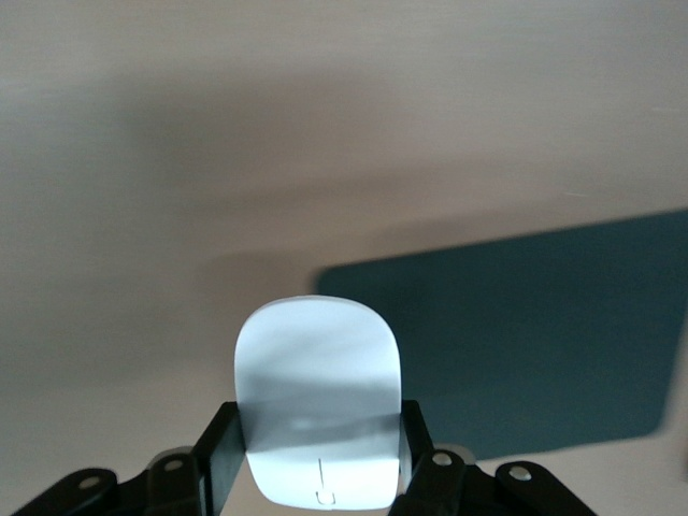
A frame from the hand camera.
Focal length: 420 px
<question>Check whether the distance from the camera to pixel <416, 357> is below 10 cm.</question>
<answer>no</answer>
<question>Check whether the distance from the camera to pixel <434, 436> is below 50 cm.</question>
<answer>yes</answer>
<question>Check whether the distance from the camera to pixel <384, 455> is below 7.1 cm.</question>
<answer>no</answer>
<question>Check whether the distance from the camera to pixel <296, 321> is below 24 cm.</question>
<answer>yes</answer>
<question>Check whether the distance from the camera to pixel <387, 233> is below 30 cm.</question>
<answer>yes</answer>
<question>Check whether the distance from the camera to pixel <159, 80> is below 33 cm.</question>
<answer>yes</answer>
